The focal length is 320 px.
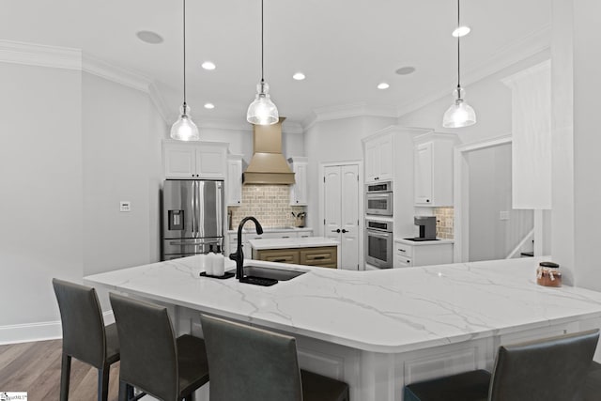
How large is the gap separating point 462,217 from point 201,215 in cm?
349

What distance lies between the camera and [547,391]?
1016 millimetres

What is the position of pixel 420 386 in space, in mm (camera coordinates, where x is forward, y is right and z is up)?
(1219, 455, -707)

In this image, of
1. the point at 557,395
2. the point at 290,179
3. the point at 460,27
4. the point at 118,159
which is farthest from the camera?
the point at 290,179

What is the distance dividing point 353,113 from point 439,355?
450 cm

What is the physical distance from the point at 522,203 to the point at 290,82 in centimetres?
307

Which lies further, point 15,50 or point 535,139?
point 15,50

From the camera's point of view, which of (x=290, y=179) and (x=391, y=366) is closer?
(x=391, y=366)

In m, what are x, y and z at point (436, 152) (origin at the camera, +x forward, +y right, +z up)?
(4.10, 1.74, 0.61)

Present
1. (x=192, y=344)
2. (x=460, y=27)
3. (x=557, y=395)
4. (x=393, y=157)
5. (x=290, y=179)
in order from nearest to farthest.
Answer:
(x=557, y=395) → (x=192, y=344) → (x=460, y=27) → (x=393, y=157) → (x=290, y=179)

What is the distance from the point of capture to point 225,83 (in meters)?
4.24

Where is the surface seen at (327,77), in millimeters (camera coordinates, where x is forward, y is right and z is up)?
(4102, 342, 1573)

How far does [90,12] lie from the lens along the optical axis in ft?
8.65

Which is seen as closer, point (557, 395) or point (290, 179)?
point (557, 395)

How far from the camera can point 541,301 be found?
4.72ft

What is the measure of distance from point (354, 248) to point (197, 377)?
4143 mm

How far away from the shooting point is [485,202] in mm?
4578

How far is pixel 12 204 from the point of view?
3148 millimetres

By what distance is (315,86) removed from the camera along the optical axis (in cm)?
442

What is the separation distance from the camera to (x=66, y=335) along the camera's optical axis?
5.63 feet

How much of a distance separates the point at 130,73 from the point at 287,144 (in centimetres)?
316

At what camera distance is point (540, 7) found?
258cm

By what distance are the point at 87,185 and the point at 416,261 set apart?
3.87m
